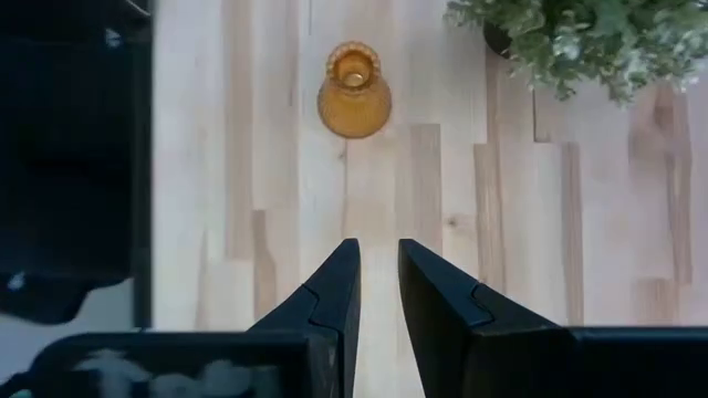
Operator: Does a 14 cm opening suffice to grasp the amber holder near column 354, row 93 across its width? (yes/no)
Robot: Yes.
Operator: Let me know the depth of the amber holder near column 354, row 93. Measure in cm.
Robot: ~27 cm.
